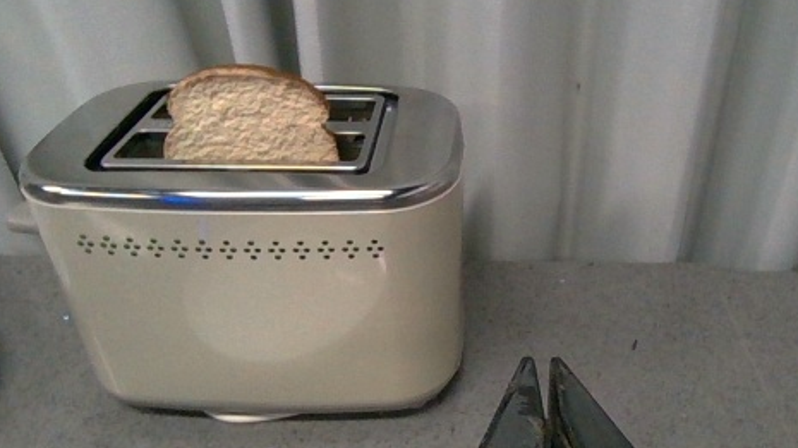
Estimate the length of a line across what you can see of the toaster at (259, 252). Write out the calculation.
Actual span ≈ 23.6 cm
Edge pixels: (48, 252), (460, 252)
Apparent span = 460 - 48 = 412 px
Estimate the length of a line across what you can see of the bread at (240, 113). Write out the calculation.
Actual span ≈ 9.1 cm
Edge pixels: (169, 112), (327, 116)
Apparent span = √((327 - 169)² + (116 - 112)²) = 158 px
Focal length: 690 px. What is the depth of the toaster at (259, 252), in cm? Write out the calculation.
Distance = focal length × actual span / apparent span = 690 × 23.6 / 412 = 39.5 cm
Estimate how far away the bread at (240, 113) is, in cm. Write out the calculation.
Distance = focal length × actual span / apparent span = 690 × 9.1 / 158 = 39.7 cm
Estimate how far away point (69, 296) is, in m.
0.41
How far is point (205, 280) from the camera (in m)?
0.39
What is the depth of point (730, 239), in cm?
64.2
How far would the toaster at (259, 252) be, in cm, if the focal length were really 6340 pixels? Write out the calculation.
Distance = focal length × actual span / apparent span = 6340 × 23.6 / 412 = 363.2 cm
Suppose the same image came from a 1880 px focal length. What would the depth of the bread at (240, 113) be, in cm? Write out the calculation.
Distance = focal length × actual span / apparent span = 1880 × 9.1 / 158 = 108.3 cm
